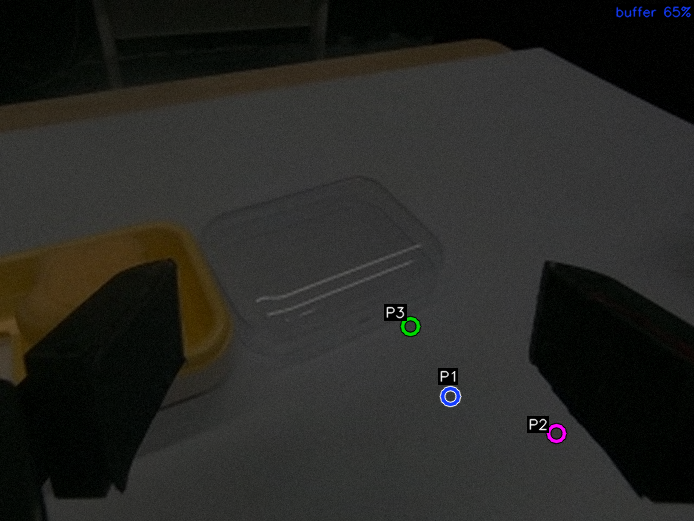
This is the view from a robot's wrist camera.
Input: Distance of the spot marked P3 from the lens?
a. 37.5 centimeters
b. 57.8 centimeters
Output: a. 37.5 centimeters
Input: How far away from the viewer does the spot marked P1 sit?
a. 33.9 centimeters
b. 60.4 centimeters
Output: a. 33.9 centimeters
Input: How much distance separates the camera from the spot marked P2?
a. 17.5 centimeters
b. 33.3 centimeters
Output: b. 33.3 centimeters
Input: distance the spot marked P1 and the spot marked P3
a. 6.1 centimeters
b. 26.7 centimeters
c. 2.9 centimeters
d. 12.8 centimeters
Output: a. 6.1 centimeters
